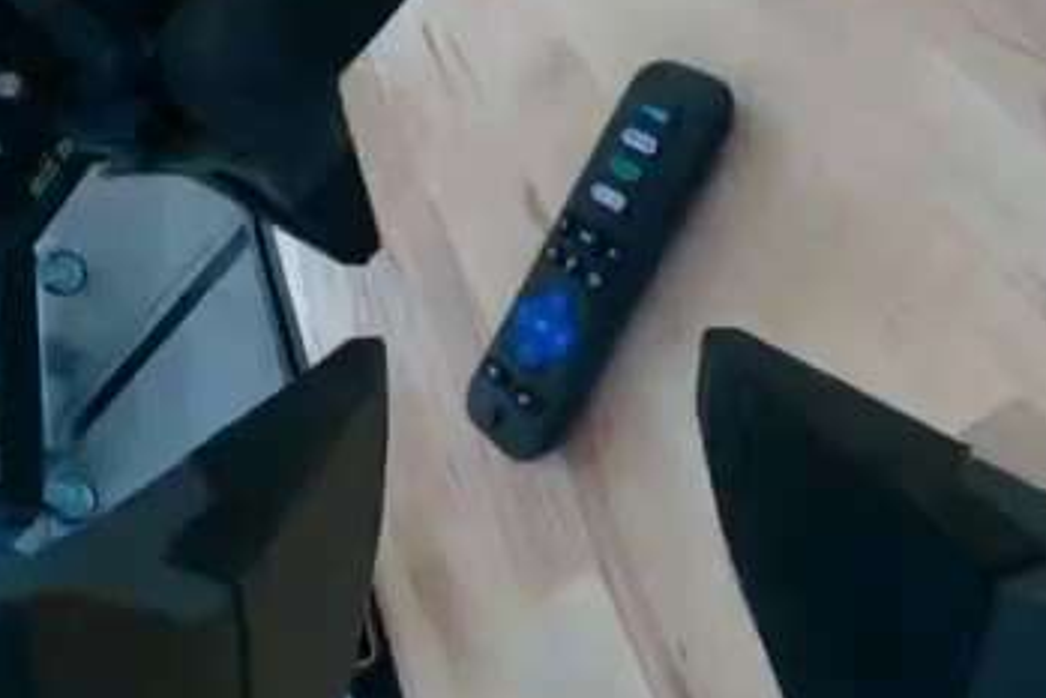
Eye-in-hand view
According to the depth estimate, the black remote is 30.8 centimeters from the camera.
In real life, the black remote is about 13.6 centimeters long.
